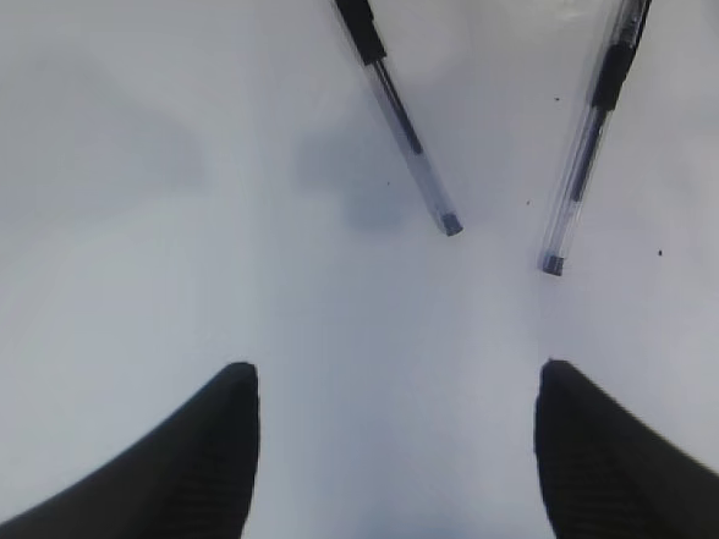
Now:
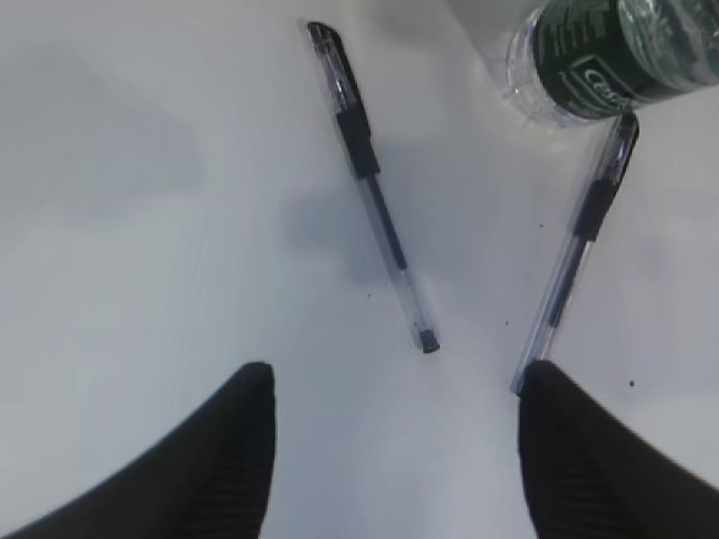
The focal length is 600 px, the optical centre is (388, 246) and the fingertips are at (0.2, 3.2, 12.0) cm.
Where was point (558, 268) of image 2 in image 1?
[577, 142]
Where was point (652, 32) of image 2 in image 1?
out of view
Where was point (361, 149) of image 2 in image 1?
[365, 35]
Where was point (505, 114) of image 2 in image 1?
out of view
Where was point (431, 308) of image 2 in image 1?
[451, 191]
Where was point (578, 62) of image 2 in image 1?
out of view
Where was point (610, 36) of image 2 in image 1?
out of view
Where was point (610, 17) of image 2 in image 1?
out of view
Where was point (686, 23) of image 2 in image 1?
out of view
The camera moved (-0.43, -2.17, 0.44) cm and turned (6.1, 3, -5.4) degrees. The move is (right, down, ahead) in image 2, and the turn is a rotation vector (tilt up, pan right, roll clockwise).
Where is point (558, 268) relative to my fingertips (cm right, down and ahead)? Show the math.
Same point in image 1: (577, 142)
Lens distortion: small
With the camera's turn undone = (577, 142) rotated by (-6.1, -3, 5.4) degrees = (547, 224)
Disparity in y = 224 - 268 = -44 px
Pixels from centre = 224 - 246 = -22 px
Depth = (focal length * move down - pixels from centre * move ahead) / disparity = (600 * (-2.17) - (-22) * 0.44) / (-44) = (-1302 - (-9.68)) / (-44) = -1292.32 / (-44) = 29.4 cm
Right of the camera = (x - centre x) * depth / focal length = (558 - 388) * 29.4 / 600 = 8.3 cm
Down from the camera = (y - centre y) * depth / focal length = (268 - 246) * 29.4 / 600 = 1.1 cm
Offset = (right, down, depth) - fingertips = (8.3, 1.1, 29.4) - (0.2, 3.2, 12.0) = (8.1, -2.1, 17.4) cm
Between the fingers? no
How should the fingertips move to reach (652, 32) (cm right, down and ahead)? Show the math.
Same point in image 1: out of view, so can't triangulate
Depth ≈ 20.2 cm
Right of the camera = (x - centre x) * depth / focal length = (652 - 388) * 20.2 / 600 = 8.9 cm
Down from the camera = (y - centre y) * depth / focal length = (32 - 246) * 20.2 / 600 = -7.2 cm
Offset = (right, down, depth) - fingertips = (8.9, -7.2, 20.2) - (0.2, 3.2, 12.0) = (8.7, -10.4, 8.2) cm
Between the fingers? no
